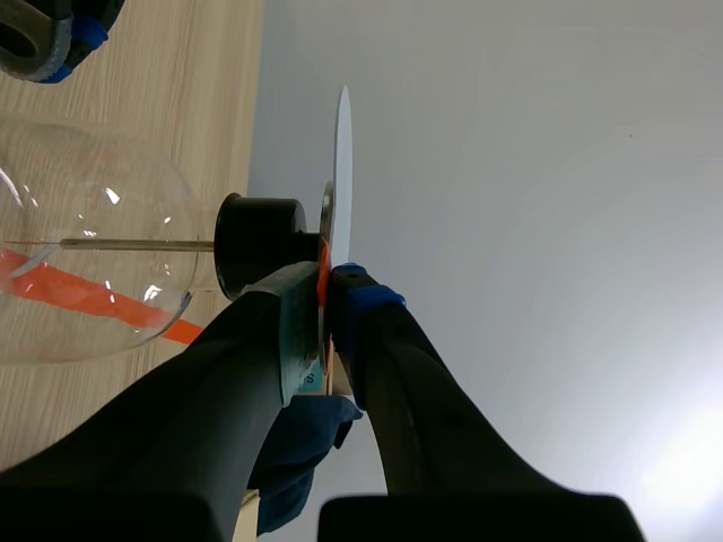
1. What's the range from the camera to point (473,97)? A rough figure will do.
Maybe 0.75 meters.
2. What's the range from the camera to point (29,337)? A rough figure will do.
Maybe 0.22 meters.
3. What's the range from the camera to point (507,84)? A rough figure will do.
Maybe 0.75 meters.
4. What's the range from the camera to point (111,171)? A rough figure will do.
Maybe 0.28 meters.
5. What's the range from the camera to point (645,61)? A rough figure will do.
Maybe 0.75 meters.
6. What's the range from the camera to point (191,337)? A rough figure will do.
Maybe 0.41 meters.
